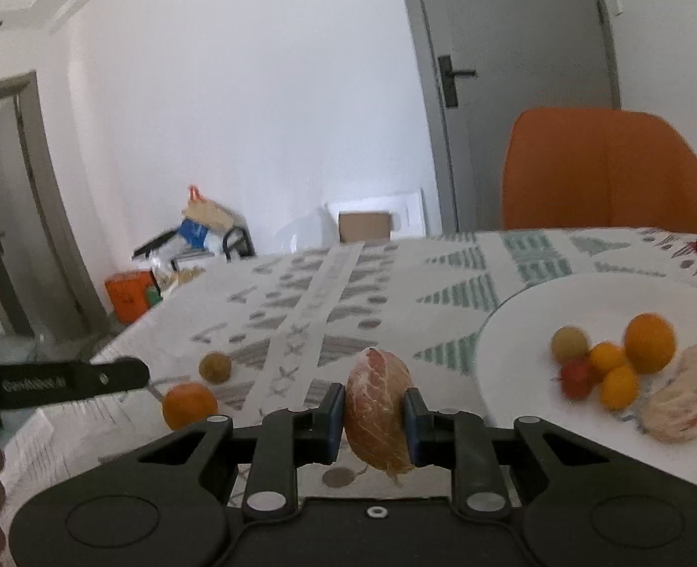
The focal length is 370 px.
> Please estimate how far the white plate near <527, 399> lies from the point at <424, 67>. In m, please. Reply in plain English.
~1.57 m
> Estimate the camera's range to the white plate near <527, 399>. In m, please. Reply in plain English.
The white plate near <527, 399> sits about 0.18 m away.
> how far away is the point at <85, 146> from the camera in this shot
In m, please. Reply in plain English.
Close to 2.01 m.
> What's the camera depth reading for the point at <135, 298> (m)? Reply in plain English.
Approximately 2.22 m.
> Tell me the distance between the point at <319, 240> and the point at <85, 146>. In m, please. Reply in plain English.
Straight line: 1.93 m.
